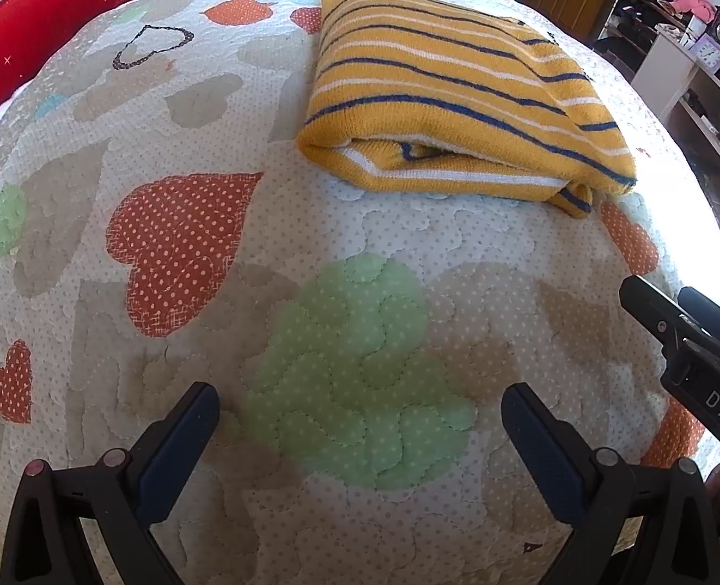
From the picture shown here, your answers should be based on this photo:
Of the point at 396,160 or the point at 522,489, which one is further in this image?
the point at 396,160

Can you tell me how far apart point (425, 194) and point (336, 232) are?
0.053 meters

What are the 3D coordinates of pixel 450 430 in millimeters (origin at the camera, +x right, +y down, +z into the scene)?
(35, 53, 118)

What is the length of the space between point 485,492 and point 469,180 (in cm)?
14.0

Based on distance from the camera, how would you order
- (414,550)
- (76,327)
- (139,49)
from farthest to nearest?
1. (139,49)
2. (76,327)
3. (414,550)

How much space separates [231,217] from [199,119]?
9.8 centimetres

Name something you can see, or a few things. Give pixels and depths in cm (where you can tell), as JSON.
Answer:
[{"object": "red pillow", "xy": [47, 36]}, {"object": "bare quilt", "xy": [353, 358], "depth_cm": 12.6}, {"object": "sweater", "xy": [451, 101], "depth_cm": 12.8}]

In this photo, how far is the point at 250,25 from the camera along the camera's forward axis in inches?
10.33

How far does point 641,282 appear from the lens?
12.2cm

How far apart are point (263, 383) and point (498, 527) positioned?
11.2 cm

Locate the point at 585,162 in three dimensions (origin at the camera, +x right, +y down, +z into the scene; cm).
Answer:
(12.4, -7.1, 14.3)

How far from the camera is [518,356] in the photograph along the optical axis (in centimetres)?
13.3

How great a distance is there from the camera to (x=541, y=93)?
15.9 centimetres

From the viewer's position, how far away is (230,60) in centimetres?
22.2

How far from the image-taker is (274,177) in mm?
163

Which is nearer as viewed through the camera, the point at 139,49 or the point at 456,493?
the point at 456,493

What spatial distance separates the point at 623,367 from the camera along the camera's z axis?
0.137m

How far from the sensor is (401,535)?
0.101 meters
